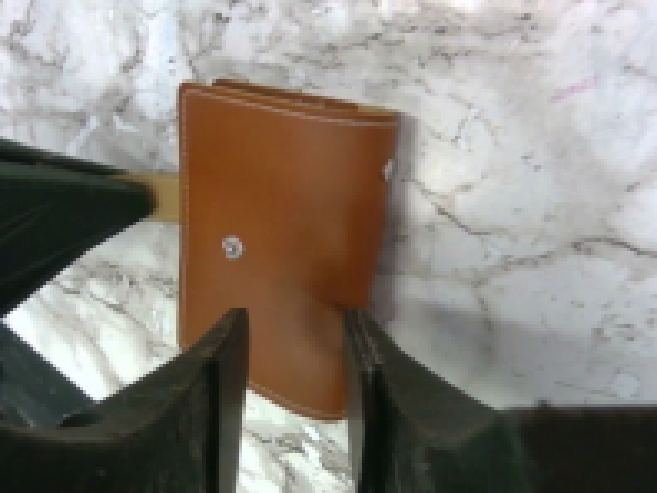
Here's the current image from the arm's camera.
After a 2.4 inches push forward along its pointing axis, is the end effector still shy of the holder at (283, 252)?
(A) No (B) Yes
(A) No
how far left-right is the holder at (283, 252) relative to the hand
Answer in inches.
left: 0.2 inches
